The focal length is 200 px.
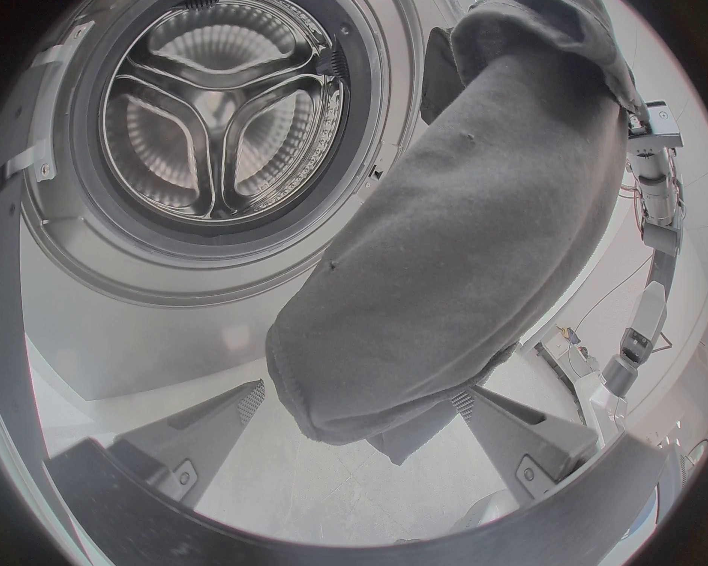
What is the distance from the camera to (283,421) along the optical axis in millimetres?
347

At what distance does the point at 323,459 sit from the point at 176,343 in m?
0.361

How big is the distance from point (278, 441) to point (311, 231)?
40.7 cm

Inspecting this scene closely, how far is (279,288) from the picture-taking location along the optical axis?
1.001ft

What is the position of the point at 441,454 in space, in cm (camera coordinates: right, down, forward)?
(26.0, 50.4, 42.3)

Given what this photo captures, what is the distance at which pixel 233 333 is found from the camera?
0.986 ft

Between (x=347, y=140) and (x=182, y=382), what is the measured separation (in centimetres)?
52.3

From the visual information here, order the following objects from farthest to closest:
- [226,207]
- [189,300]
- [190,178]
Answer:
[226,207]
[190,178]
[189,300]

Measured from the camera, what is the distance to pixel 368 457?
14.10 inches

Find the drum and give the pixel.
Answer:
[217, 109]

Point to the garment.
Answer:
[472, 244]

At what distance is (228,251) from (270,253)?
2.24 inches

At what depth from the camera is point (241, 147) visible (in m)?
0.343

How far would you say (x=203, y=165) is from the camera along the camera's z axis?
1.029ft

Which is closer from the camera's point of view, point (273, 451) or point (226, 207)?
point (273, 451)

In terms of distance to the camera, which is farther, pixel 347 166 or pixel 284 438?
pixel 284 438

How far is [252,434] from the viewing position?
0.968 ft

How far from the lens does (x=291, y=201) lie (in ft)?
0.939

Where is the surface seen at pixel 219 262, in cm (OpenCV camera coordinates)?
(-16.2, -2.5, 20.6)
